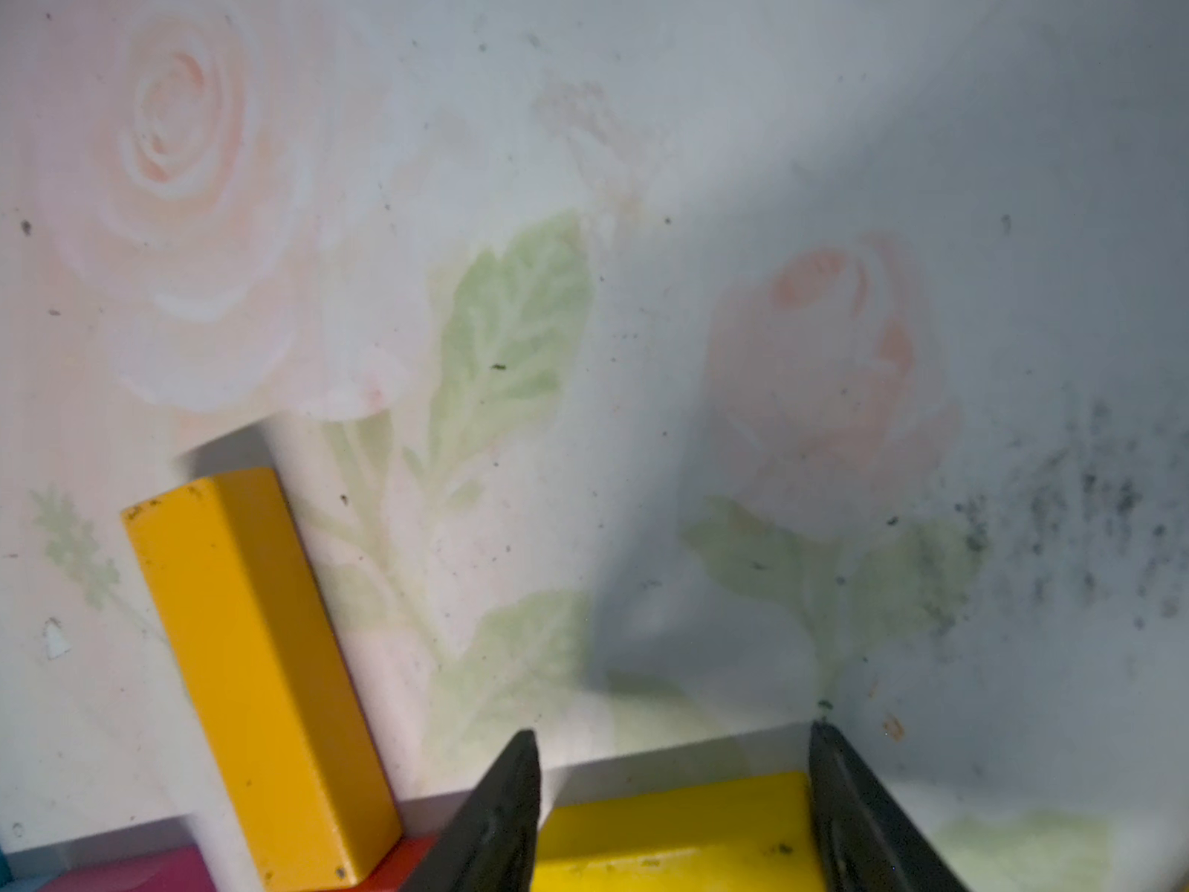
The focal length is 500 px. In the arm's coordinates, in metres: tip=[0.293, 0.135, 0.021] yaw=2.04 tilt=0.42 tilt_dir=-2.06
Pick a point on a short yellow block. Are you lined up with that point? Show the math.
Short yellow block: at (675, 823)
Going straight down, the gripper lands at: (690, 714)
Gap right in the picture ≈ -0.001 m
Gap up in the picture ≈ -0.017 m
Picture right, in the arm's axes = (cos(yaw), sin(yaw)) = (cos(2.04), sin(2.04)) = (-0.452, 0.892)
Picture up, in the arm's axes = (-sin(yaw), cos(yaw)) = (-0.892, -0.452)
Move = gap right · picture right + gap up · picture up = -0.001 · (-0.452, 0.892) + (-0.017) · (-0.892, -0.452) = (0.016, 0.007) m
Goal = tip + move = (0.293, 0.135) + (0.016, 0.007) = (0.309, 0.142) m
Distance to move = √(0.016² + 0.007²) = 0.017 m
Lined up (within 0.02 m)? 0.017 < 0.02, so yes
